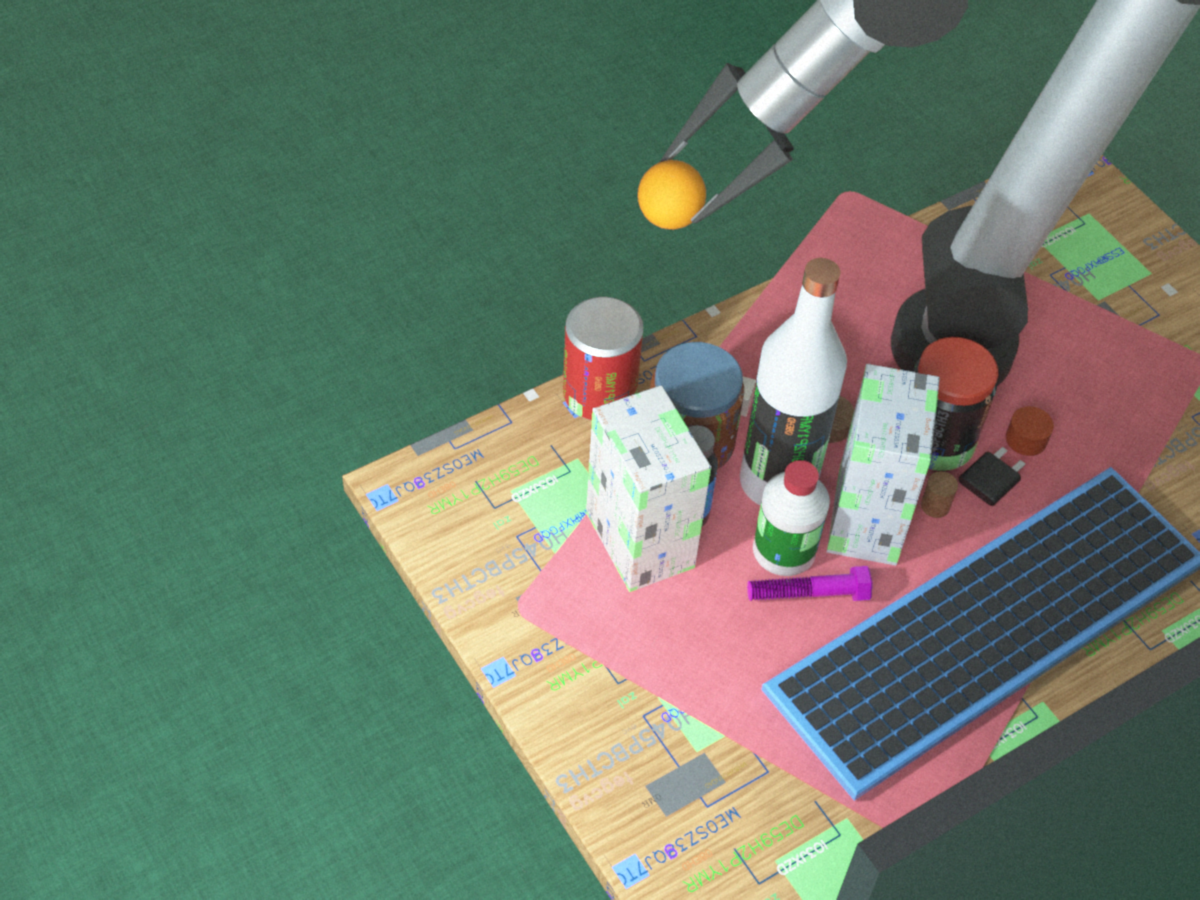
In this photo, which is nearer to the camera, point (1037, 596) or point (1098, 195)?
point (1037, 596)

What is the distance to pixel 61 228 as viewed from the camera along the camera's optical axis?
2.81 m

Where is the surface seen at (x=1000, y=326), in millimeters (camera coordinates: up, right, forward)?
(119, 387, 1753)

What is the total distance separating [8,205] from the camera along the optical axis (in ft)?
9.30

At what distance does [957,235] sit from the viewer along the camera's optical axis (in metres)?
1.74

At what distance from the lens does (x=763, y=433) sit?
1661mm

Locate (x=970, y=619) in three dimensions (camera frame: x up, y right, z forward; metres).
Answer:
(-0.155, 0.339, 1.659)

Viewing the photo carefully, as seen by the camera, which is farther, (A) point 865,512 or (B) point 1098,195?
(B) point 1098,195

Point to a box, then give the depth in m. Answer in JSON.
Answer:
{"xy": [646, 487], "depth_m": 1.547}

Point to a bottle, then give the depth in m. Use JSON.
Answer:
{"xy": [796, 385], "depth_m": 1.587}

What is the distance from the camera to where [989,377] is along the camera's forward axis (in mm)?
1694

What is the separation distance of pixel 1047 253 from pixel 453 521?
722mm

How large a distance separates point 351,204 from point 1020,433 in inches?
55.47

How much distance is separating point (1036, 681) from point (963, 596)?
0.10 meters

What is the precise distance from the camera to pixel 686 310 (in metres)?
2.77

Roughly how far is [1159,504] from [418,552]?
71.9 centimetres

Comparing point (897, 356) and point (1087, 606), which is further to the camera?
point (897, 356)

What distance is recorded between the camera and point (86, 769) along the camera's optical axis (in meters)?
2.28

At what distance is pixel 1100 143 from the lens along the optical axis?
5.186 feet
